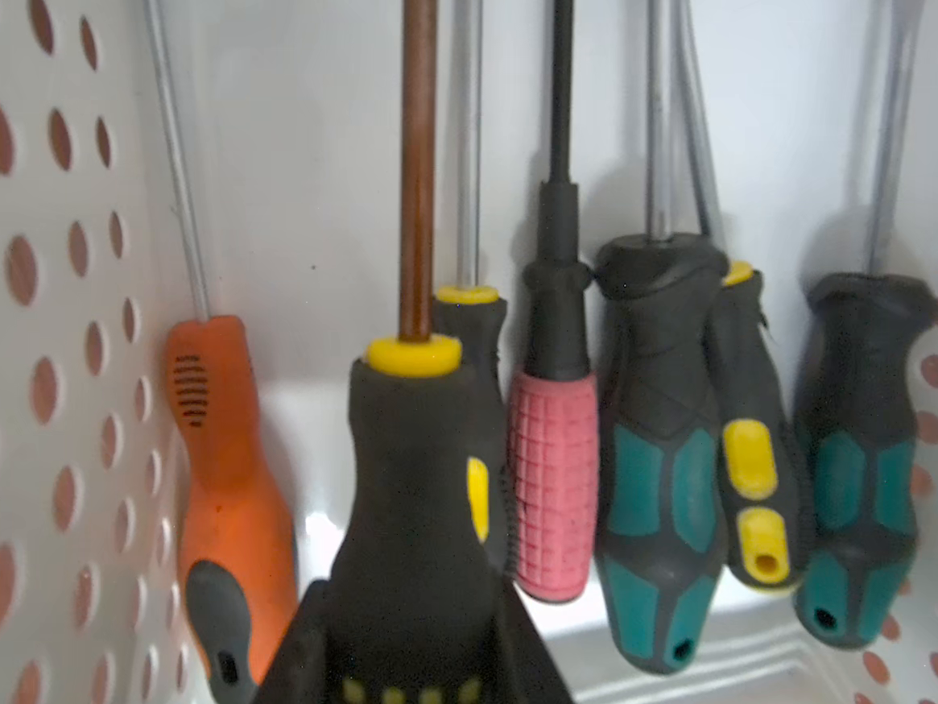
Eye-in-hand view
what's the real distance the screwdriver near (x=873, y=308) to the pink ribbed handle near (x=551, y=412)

85 millimeters

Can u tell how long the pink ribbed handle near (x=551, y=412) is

53 millimeters

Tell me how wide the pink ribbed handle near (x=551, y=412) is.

19 millimeters

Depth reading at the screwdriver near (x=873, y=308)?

134 millimeters

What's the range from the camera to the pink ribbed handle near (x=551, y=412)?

128 millimeters

